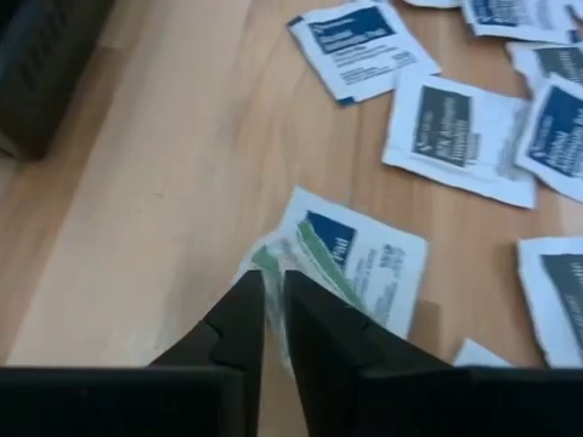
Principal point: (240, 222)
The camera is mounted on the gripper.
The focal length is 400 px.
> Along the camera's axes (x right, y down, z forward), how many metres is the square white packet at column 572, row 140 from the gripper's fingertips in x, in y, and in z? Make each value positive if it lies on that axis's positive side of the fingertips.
(0.118, -0.051, 0.040)
